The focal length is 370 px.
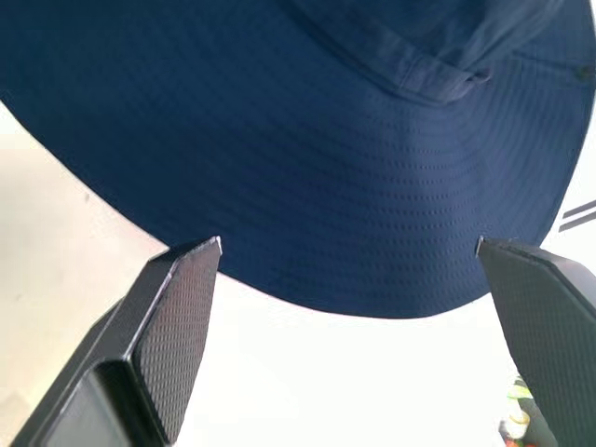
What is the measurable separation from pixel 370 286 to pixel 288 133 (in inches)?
2.61

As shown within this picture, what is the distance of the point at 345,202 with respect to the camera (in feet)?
0.463

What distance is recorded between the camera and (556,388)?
2.83 inches

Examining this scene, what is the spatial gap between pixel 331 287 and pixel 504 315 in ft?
0.198

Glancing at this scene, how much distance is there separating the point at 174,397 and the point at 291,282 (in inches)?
2.81

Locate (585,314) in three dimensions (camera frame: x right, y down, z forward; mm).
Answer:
(53, 16, 65)

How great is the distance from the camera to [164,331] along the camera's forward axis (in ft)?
0.220

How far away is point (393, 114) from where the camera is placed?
5.85 inches

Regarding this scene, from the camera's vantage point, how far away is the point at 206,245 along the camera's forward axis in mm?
92

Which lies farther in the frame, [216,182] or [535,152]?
[535,152]

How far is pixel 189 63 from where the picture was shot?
121 mm

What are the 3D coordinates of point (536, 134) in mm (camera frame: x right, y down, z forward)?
(128, -46, 190)

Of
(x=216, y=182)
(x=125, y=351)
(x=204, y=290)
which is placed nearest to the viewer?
(x=125, y=351)

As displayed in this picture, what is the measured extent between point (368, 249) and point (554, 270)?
0.243ft

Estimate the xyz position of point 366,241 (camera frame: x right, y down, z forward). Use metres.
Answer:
(0.029, 0.007, 0.144)

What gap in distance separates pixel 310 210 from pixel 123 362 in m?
0.090

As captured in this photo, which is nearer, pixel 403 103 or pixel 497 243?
pixel 497 243

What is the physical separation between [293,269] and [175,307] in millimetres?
66

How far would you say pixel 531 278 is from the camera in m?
0.081

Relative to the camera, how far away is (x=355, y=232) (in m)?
0.143

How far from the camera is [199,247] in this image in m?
0.087

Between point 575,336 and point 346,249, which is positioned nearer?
point 575,336

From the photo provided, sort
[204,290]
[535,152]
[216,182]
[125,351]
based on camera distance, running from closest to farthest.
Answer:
[125,351] < [204,290] < [216,182] < [535,152]
